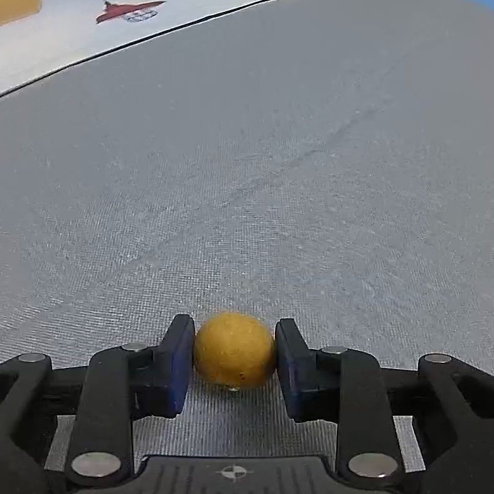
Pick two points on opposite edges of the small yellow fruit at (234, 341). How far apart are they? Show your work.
Actual size ≈ 2.3 cm
Edge pixels: (234, 312), (234, 390)
Size in the image = 390 - 312 = 78 px
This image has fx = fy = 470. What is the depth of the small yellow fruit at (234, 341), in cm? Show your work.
Depth = focal length * actual size / size in the image = 470 * 2.3 / 78 = 13.9 cm
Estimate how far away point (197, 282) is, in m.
0.192
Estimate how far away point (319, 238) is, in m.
0.210
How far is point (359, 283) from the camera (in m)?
0.191
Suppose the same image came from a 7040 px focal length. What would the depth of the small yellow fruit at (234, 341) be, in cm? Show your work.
Depth = focal length * actual size / size in the image = 7040 * 2.3 / 78 = 207.6 cm
